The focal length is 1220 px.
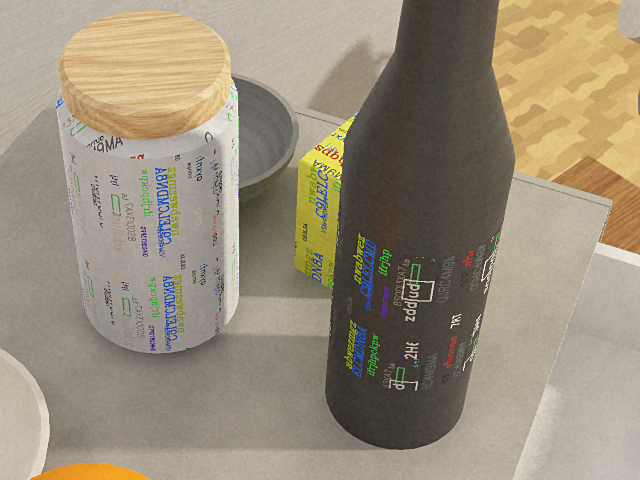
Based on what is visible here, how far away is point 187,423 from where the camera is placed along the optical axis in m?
0.509

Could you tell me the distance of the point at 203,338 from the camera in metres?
0.530

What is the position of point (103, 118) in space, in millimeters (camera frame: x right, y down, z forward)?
(-78, -44, 439)

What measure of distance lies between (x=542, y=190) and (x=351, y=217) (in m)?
0.214

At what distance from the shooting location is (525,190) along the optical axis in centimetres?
61.8

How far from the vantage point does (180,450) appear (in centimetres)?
49.9

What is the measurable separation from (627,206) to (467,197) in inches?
34.36

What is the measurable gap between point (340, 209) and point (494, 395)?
134mm

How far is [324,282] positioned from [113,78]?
0.529ft

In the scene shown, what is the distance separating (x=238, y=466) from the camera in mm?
495

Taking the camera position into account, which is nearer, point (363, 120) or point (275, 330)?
point (363, 120)

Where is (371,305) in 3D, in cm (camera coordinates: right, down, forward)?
(1.9, 2.4, 44.8)

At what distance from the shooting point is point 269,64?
4.017 ft

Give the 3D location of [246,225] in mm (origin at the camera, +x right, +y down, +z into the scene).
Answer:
(-36, -7, 592)

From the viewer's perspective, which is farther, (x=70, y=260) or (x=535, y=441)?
(x=535, y=441)

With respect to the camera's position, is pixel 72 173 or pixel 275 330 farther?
pixel 275 330

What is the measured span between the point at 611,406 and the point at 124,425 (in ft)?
0.853

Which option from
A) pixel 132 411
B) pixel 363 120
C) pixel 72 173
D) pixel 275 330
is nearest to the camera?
pixel 363 120

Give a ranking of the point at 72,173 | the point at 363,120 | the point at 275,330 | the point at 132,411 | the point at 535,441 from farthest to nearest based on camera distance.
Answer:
the point at 535,441 → the point at 275,330 → the point at 132,411 → the point at 72,173 → the point at 363,120

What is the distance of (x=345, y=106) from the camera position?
1.365 metres

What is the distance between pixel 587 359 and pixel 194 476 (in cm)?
25.0

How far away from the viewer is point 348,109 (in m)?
1.373

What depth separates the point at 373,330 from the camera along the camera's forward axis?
0.456 meters
